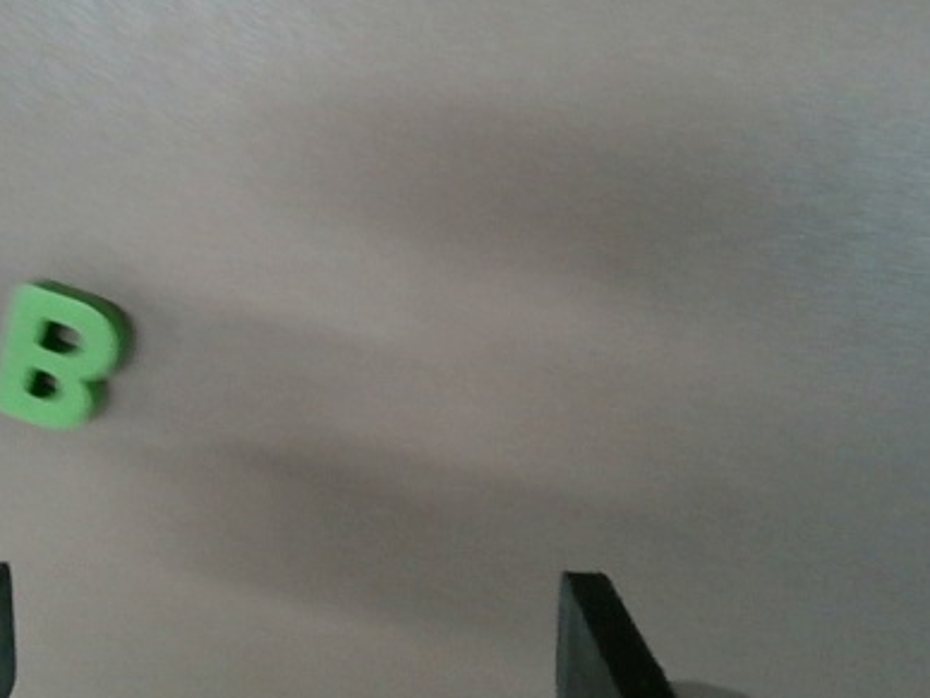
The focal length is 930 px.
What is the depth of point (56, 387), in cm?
21.3
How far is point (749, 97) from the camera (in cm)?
18.9
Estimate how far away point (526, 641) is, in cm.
21.6
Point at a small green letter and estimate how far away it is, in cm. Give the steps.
Position in the image: (68, 337)
Opposite edges: (37, 422), (81, 290)
Span in the image = sqrt((81 - 37)^2 + (422 - 290)^2) = 139 px
Physical span: about 3.2 cm
Distance from the camera = focal length * physical span / span in the image = 930 * 3.2 / 139 = 21.4 cm
